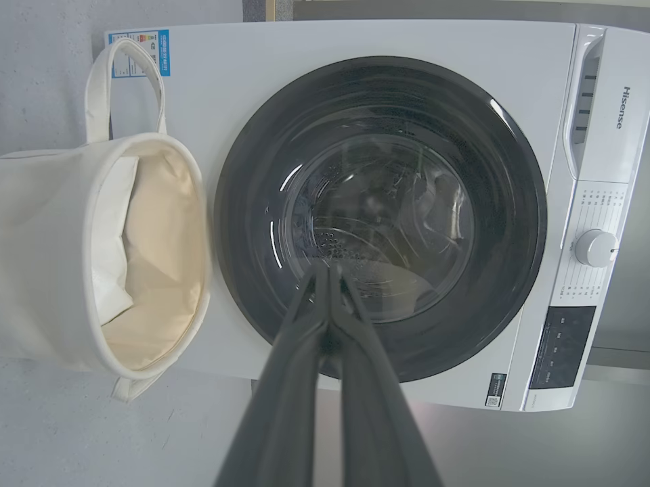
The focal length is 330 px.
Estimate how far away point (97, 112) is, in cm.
34.5
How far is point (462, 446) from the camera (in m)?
1.626
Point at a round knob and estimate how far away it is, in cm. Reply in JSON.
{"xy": [594, 246], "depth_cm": 46.1}
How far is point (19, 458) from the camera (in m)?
0.451
